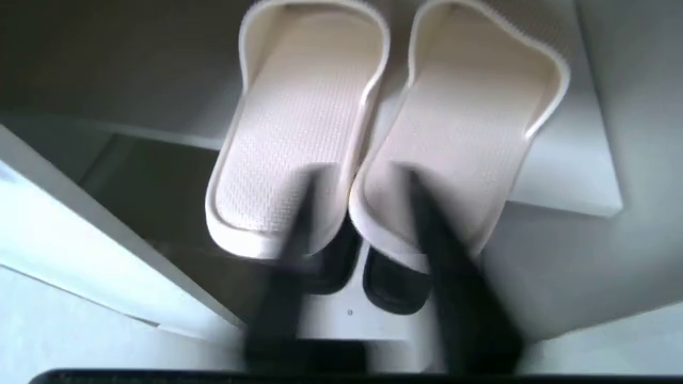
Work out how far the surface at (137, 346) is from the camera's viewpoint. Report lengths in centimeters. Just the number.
69.3
